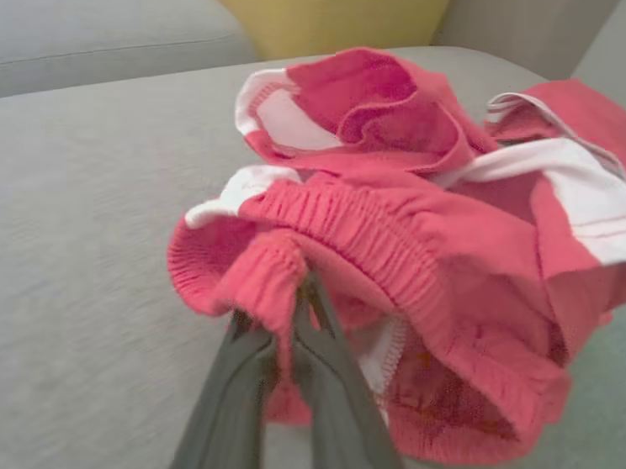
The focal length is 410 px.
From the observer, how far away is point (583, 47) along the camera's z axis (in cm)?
77.7

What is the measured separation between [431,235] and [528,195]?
59 millimetres

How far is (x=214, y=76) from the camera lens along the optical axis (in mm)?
359

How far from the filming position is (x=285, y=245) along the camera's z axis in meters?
0.11

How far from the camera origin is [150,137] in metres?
0.27

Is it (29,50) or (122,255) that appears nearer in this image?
(122,255)

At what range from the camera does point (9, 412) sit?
13.4 centimetres

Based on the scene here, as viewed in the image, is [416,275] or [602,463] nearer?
[416,275]

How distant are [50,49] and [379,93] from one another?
16.13 inches

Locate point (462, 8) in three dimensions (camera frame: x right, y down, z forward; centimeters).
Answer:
(24.7, -37.5, 69.9)

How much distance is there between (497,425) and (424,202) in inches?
3.20

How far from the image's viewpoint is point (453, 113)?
0.542 feet

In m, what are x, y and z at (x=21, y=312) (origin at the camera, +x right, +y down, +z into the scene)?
(-0.121, 0.032, 0.160)

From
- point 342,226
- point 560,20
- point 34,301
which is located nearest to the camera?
point 342,226

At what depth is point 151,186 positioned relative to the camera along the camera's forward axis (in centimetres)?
23.1

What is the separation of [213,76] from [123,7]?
23.7 centimetres

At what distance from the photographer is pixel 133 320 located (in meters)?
0.17

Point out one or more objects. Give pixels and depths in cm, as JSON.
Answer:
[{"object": "garment", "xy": [459, 241], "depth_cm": 12.4}]
